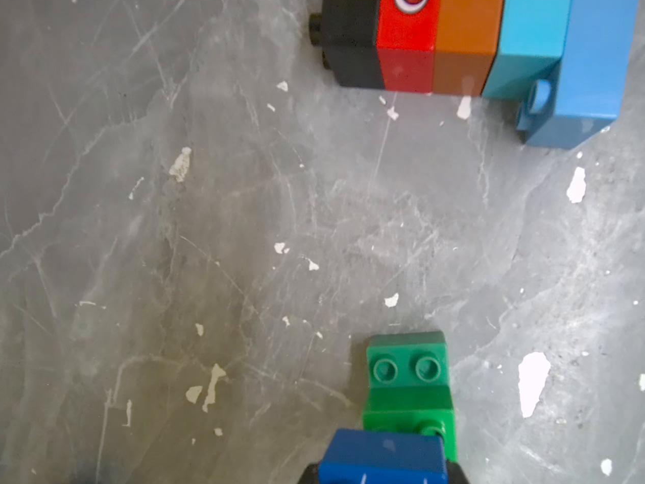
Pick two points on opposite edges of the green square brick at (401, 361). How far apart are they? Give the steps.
Real size ≈ 3.1 cm
Edges: (368, 364), (447, 358)
Size in pixels = √((447 - 368)² + (364 - 358)²) = 79 px
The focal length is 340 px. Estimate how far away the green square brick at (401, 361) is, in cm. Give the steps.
Depth = focal length × real size / size in pixels = 340 × 3.1 / 79 = 13.3 cm
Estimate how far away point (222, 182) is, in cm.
15.6
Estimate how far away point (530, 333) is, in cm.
14.4
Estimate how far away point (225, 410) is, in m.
0.17
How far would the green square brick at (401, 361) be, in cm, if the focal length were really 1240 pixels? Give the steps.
Depth = focal length × real size / size in pixels = 1240 × 3.1 / 79 = 48.7 cm
